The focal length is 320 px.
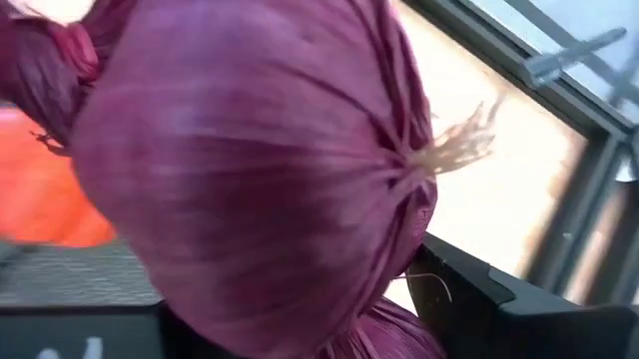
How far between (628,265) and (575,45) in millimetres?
185

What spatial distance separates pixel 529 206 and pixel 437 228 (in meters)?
0.083

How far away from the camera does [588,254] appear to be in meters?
0.253

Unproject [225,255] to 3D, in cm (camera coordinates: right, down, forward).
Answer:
(-1.7, 1.4, 6.0)

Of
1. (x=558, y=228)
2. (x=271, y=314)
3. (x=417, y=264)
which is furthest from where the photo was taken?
(x=558, y=228)

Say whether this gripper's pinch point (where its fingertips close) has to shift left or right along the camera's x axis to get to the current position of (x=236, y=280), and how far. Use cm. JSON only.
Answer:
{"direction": "left", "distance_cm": 2.6}

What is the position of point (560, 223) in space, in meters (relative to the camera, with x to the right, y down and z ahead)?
(0.192, 0.033, 0.253)

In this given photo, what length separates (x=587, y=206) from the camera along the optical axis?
257mm

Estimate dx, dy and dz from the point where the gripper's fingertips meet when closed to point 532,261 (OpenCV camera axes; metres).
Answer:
(0.159, 0.045, 0.144)

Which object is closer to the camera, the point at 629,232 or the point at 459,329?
the point at 459,329

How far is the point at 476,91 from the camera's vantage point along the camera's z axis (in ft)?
0.871

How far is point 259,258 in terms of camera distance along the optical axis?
62mm

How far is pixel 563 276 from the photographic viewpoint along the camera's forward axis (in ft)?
0.812

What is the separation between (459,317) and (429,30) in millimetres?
253

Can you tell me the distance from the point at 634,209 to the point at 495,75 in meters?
0.159

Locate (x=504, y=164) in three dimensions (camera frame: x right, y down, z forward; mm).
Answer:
(154, -15, 265)

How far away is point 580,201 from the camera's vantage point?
0.256 m

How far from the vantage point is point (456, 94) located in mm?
263

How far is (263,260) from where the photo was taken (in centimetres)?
6.2

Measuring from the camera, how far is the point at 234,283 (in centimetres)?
6.2

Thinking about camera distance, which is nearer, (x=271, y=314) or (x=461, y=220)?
(x=271, y=314)

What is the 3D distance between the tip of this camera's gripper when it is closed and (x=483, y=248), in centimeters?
19.0

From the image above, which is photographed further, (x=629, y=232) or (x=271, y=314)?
(x=629, y=232)

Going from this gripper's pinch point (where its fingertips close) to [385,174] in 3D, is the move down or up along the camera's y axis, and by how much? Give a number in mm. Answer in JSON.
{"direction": "up", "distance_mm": 20}

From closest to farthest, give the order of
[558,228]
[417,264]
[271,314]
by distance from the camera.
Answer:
[271,314], [417,264], [558,228]

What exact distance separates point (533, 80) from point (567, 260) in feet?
0.470

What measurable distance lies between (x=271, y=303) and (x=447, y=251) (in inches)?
1.86
